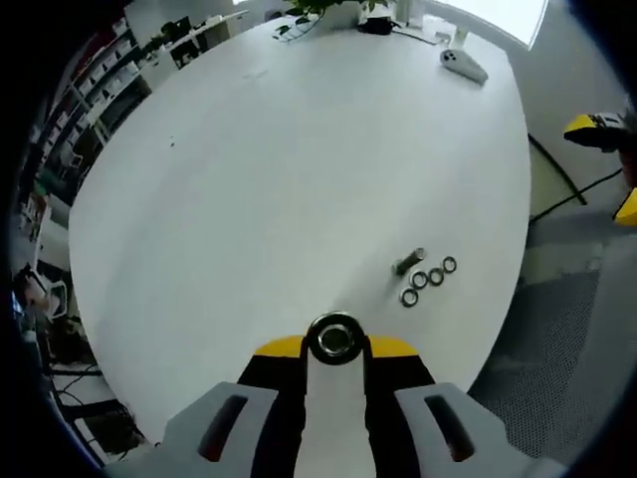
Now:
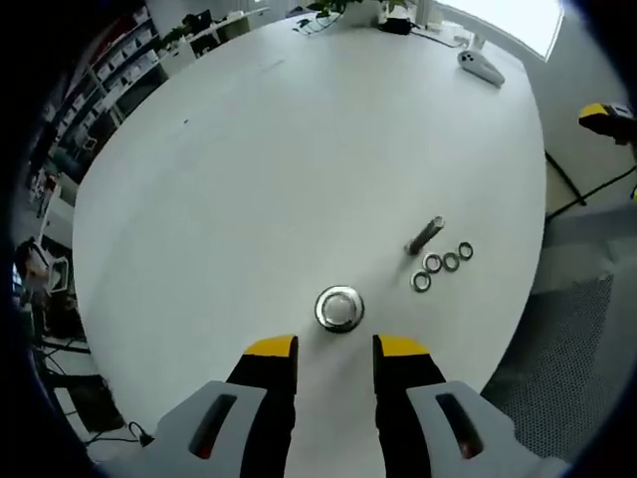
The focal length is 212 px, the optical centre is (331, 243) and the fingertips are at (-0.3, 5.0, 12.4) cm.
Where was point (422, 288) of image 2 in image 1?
[410, 303]
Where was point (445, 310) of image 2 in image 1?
[432, 319]
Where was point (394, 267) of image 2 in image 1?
[384, 283]
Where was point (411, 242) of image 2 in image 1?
[398, 263]
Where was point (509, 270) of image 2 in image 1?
[491, 278]
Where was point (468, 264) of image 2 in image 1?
[452, 277]
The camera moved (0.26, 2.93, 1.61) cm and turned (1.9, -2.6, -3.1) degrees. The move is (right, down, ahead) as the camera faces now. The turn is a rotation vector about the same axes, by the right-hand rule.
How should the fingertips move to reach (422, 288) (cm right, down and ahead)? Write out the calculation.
Match in image 1: (410, 303)
Lens distortion: small
With the camera's turn undone = (410, 303) rotated by (-1.9, 2.6, 3.1) degrees = (418, 316)
Shift in y = 316 − 288 = 28 px
Pixels from centre = 316 − 243 = 73 px
Depth = (focal length × move down − pixels from centre × move ahead) ÷ shift = (212 × 2.93 − 73 × 1.61) ÷ 28 = (621.16 − 117.53) ÷ 28 = 503.63 ÷ 28 = 18.0 cm
Right of the camera ≈ 8.5 cm
Down from the camera ≈ 4.1 cm
Offset = (right, down, depth) − fingertips = (8.5, 4.1, 18.0) − (-0.3, 5.0, 12.4) = (8.8, -0.9, 5.6) cm
If I closed now, would that point be between the fingertips? no
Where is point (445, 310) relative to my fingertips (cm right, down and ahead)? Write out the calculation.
Match in image 1: (432, 319)
Lens distortion: too large to triangulate
Depth ≈ 16.5 cm
Right of the camera ≈ 10.4 cm
Down from the camera ≈ 6.0 cm
Offset = (right, down, depth) − fingertips = (10.4, 6.0, 16.5) − (-0.3, 5.0, 12.4) = (10.7, 1.0, 4.1) cm
If I closed now, would that point be between the fingertips? no
